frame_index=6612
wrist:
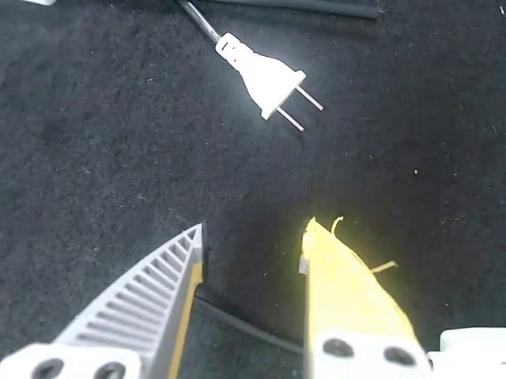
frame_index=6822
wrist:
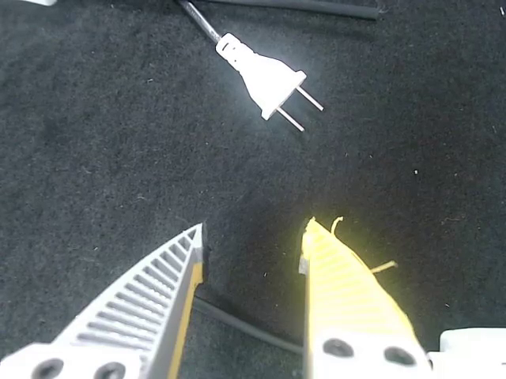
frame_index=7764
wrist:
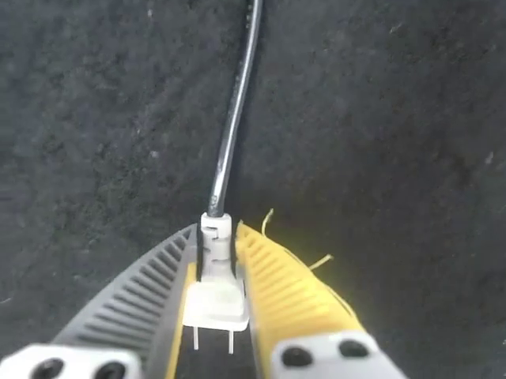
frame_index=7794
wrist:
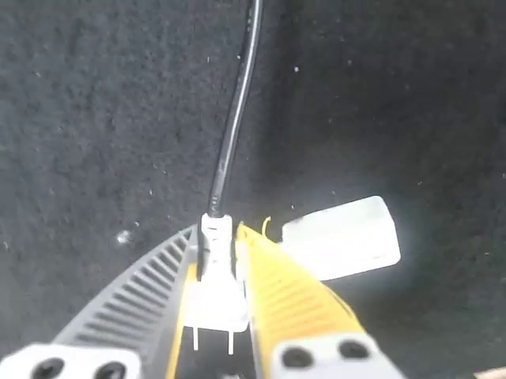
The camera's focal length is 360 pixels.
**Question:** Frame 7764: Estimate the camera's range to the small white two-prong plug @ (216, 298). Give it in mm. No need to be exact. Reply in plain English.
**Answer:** The distance between the lens and the small white two-prong plug @ (216, 298) is 122 millimeters.

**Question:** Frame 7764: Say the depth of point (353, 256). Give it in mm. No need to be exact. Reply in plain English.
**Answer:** Point (353, 256) appears at a camera distance of 131 millimeters.

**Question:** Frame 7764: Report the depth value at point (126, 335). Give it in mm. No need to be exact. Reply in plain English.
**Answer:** The camera is separated from point (126, 335) by 81 millimeters.

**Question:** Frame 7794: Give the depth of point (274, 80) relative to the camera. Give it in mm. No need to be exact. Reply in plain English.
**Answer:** The distance between the lens and point (274, 80) is 145 millimeters.

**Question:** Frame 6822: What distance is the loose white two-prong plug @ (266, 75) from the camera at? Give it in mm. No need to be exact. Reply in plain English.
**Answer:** The estimated depth of the loose white two-prong plug @ (266, 75) from the camera is 170 millimeters.

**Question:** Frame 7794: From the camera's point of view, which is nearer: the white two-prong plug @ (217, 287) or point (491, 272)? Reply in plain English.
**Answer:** In the depth comparison of the white two-prong plug @ (217, 287) and point (491, 272), the closer one is the white two-prong plug @ (217, 287).

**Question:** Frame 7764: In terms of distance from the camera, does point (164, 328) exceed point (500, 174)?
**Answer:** no

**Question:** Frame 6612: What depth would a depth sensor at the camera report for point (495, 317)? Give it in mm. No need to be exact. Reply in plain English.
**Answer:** Relative to the camera, point (495, 317) sits at a depth of 161 millimeters.

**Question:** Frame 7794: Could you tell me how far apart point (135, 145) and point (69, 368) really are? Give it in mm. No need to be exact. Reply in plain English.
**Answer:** Between point (135, 145) and point (69, 368), the distance is 106 millimeters.

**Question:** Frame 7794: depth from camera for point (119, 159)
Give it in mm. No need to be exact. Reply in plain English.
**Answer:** The distance between the lens and point (119, 159) is 162 millimeters.

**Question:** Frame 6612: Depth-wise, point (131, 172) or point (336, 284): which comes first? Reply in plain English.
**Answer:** Out of point (131, 172) and point (336, 284), closest to the camera is point (336, 284).

